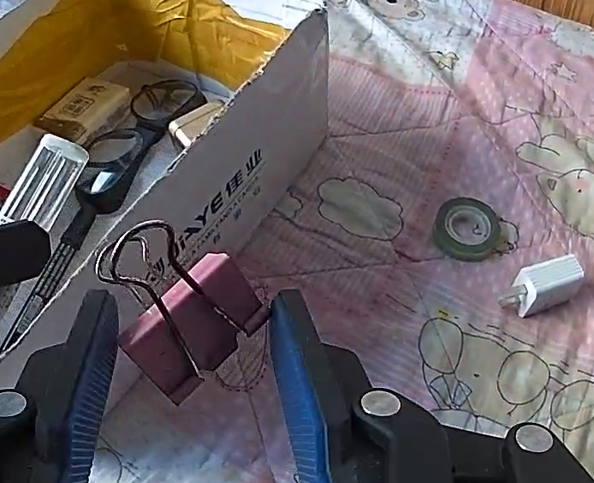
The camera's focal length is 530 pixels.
In this photo, of the pink binder clip seen at [187, 324] and the spot at pixel [164, 109], the one closer to the camera is the pink binder clip seen at [187, 324].
The tape roll seen at [466, 228] is farther from the camera than the white charger seen at [548, 285] by 5.4 cm.
The distance between the lens and the pink quilt seen at [577, 401] is 28.3 cm.
Between the spot at pixel [364, 435] and the spot at pixel [493, 402], the lens is nearest to the spot at pixel [364, 435].
